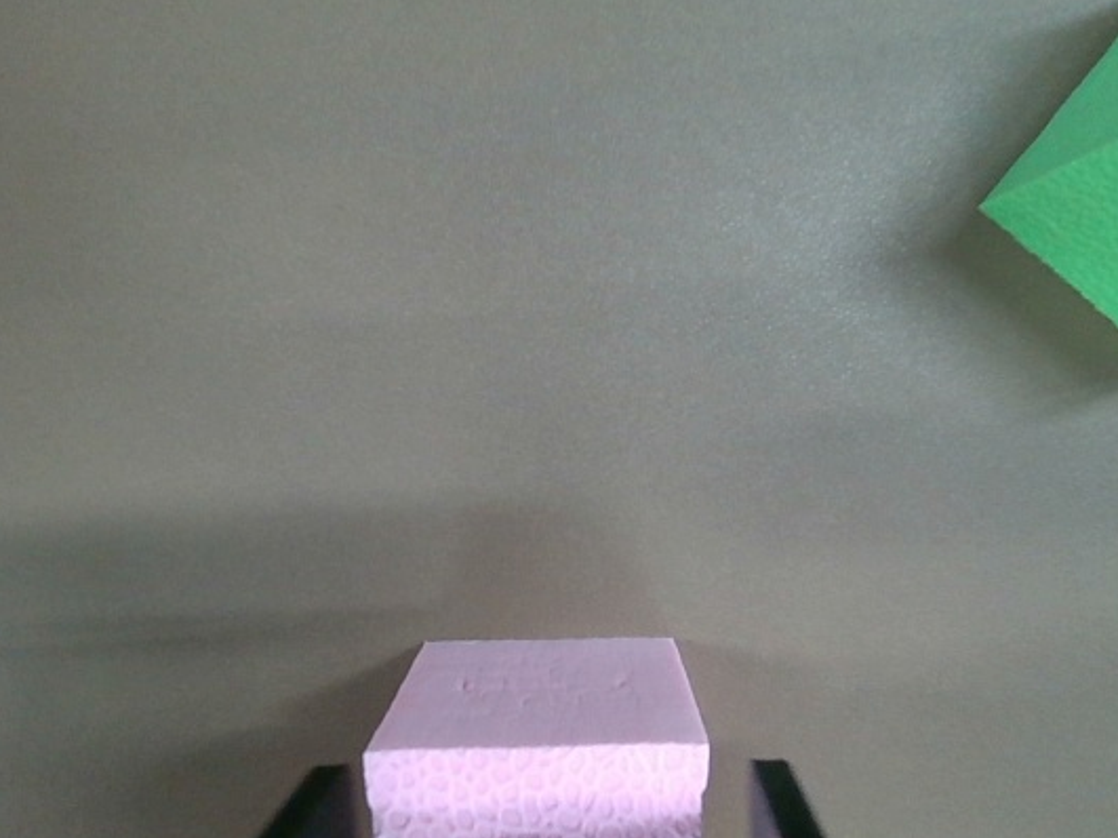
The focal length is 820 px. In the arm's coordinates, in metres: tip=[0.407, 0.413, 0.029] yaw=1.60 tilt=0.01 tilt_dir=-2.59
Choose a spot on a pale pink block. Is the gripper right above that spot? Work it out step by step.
Pale pink block: pixel (535, 712)
Spot straight below the gripper: (551, 788)
Error right in the image ≈ -0.001 m
Error up in the image ≈ 0.022 m
Image right, in the arm's axes = (cos(yaw), sin(yaw)) = (cos(1.60), sin(1.60)) = (-0.029, 1.000)
Image up, in the arm's axes = (-sin(yaw), cos(yaw)) = (-1.000, -0.029)
Move = error right × image right + error up × image up = -0.001 × (-0.029, 1.000) + 0.022 × (-1.000, -0.029) = (-0.022, -0.002) m
Goal = tip + move = (0.407, 0.413) + (-0.022, -0.002) = (0.385, 0.411) m
Distance to move = √((-0.022)² + (-0.002)²) = 0.022 m
Lined up (within 0.02 m)? 0.022 ≥ 0.02, so no
